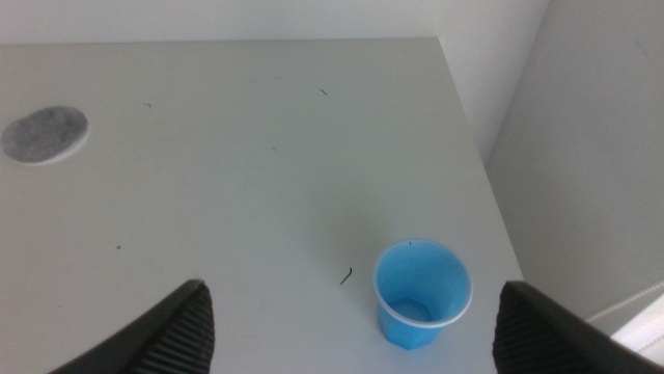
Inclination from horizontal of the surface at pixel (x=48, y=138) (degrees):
1
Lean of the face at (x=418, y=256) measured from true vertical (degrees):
9
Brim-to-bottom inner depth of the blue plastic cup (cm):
7.2
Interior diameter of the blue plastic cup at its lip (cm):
6.2
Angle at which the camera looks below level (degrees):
51
